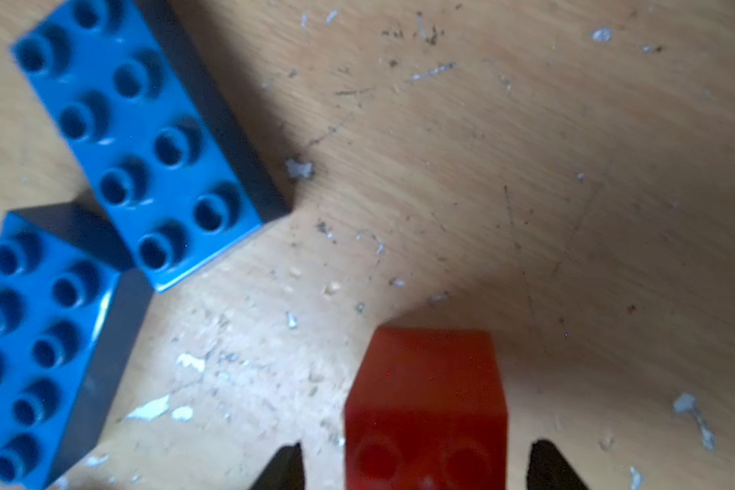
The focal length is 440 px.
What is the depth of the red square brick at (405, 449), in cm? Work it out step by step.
True span ≈ 3.0 cm
Edge pixels: (345, 448), (507, 453)
Span in pixels = √((507 − 345)² + (453 − 448)²) = 162 px
Depth = focal length × true span ÷ span in pixels = 440 × 3.0 ÷ 162 = 8.1 cm
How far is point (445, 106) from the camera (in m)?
0.112
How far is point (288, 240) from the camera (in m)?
0.120
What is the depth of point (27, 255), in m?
0.103
